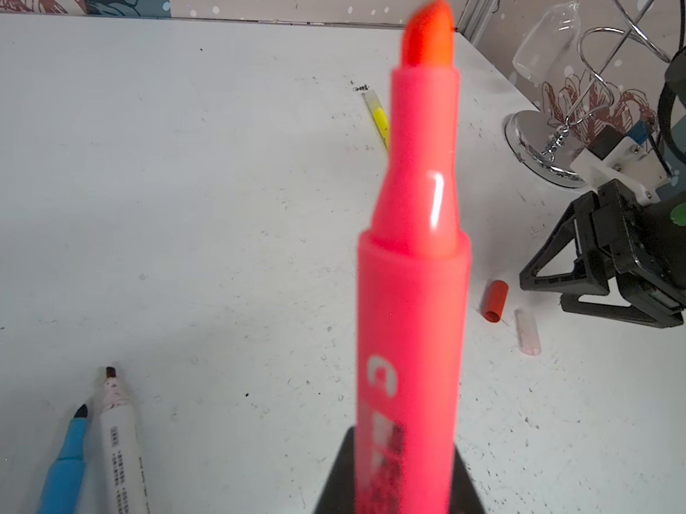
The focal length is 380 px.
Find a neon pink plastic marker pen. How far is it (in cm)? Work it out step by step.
Position in the image: (414, 245)
Opposite edges: (358, 284), (467, 286)
Apparent size = √((467 − 358)² + (286 − 284)²) = 109 px
Real size ≈ 1.4 cm
Distance = focal length × real size ÷ apparent size = 380 × 1.4 ÷ 109 = 4.9 cm
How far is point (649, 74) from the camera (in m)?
0.599
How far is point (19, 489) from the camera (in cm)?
18.7
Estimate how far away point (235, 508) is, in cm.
21.1
